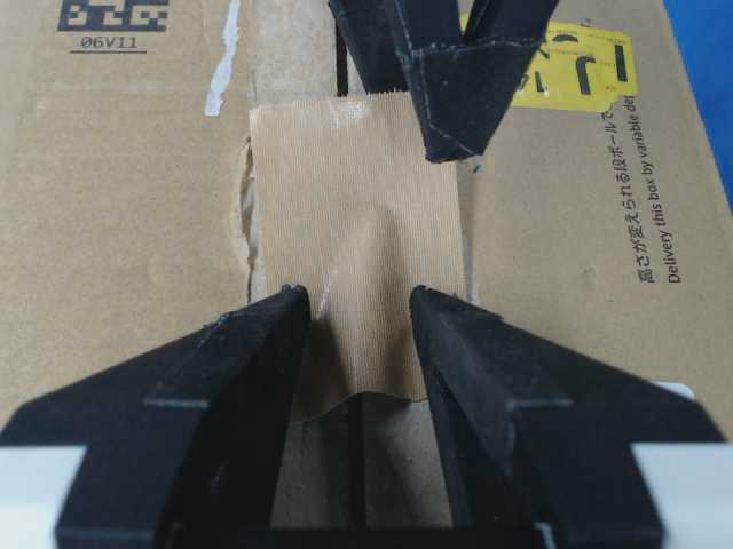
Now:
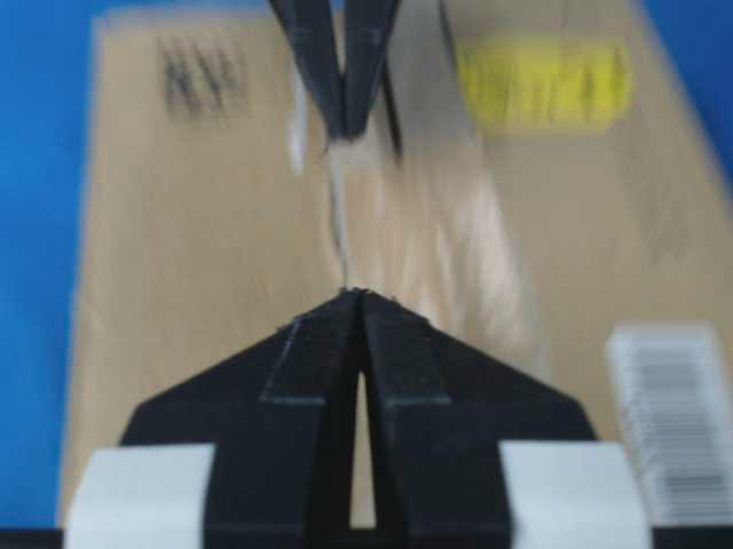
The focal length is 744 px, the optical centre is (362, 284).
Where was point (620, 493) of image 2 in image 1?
on the gripper
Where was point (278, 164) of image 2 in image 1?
[191, 107]
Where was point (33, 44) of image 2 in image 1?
out of view
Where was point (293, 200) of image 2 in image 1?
[202, 157]
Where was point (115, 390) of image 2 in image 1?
out of view
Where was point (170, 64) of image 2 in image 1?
out of view
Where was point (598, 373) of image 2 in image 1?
hidden
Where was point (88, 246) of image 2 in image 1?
out of view
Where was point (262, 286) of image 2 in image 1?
[150, 262]
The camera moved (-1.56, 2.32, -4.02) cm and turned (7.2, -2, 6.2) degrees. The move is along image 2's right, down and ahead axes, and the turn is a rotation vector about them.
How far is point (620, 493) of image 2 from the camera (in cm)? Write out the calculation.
Match in image 1: it moves with the camera, so can't triangulate
Depth ≈ 7.8 cm
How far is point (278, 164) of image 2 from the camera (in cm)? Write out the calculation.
Match in image 1: (191, 107)
Lens distortion: small
Without the rotation = (191, 107) rotated by (-7.2, 2, -6.2) degrees = (209, 222)
Parallax in x = 209 - 278 = -69 px
Pixels from centre = 209 - 362 = -153 px
Depth = (focal length × move right - pixels from centre × move ahead) / parallax = (744 × (-1.56) - (-153) × (-4.02)) / (-69) = (-1160.64 - 615.06) / (-69) = -1775.7 / (-69) = 25.7 cm
